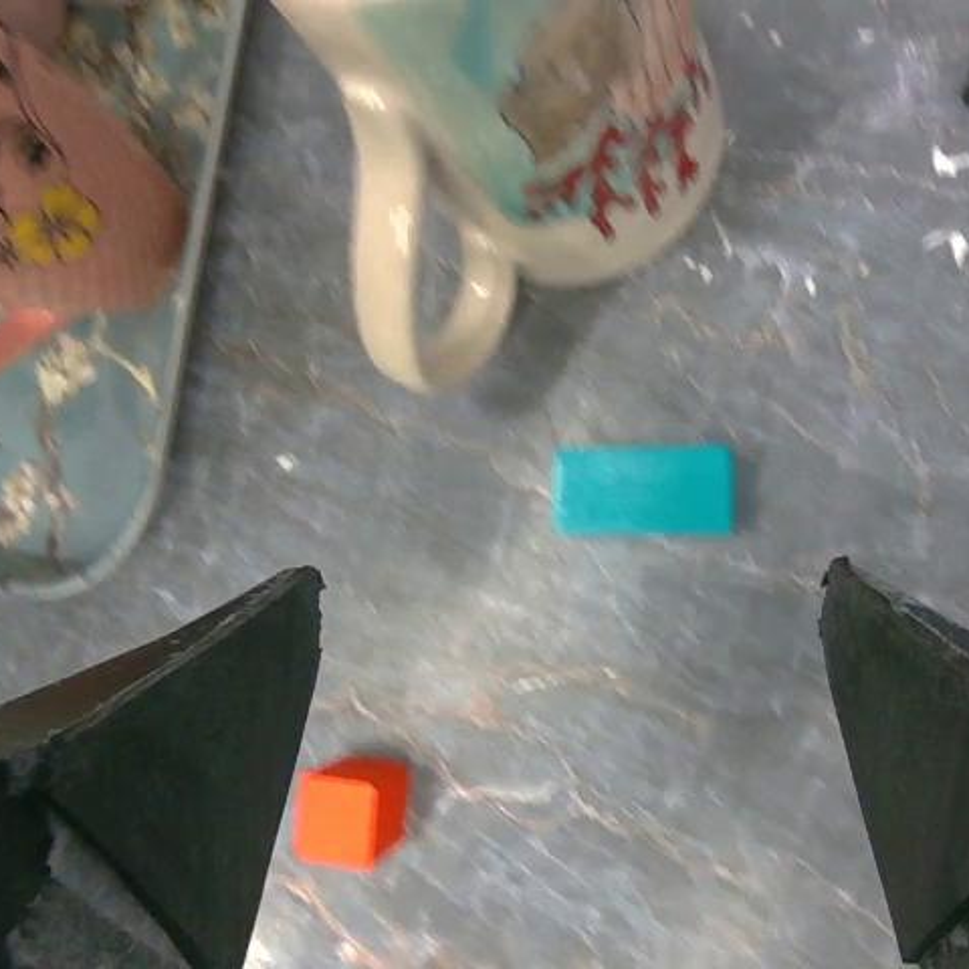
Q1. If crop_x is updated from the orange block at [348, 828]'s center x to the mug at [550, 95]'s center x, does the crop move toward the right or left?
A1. right

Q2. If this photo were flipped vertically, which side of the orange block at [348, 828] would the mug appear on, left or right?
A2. right

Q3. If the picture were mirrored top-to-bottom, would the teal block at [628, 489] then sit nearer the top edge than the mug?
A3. yes

